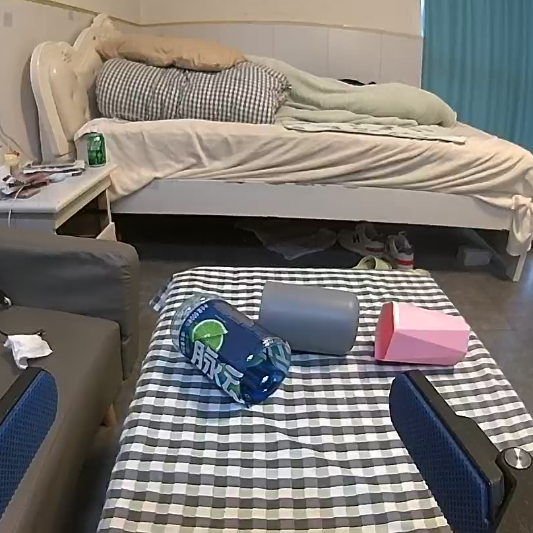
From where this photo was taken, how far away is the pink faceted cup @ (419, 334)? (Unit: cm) approx. 37.1 cm
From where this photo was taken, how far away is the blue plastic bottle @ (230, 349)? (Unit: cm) approx. 34.7 cm
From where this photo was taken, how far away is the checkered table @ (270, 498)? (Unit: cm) approx. 26.7 cm
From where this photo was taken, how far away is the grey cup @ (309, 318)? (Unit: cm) approx. 40.1 cm
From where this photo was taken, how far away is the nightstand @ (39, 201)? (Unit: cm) approx. 105.6 cm
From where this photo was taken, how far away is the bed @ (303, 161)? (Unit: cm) approx. 145.9 cm
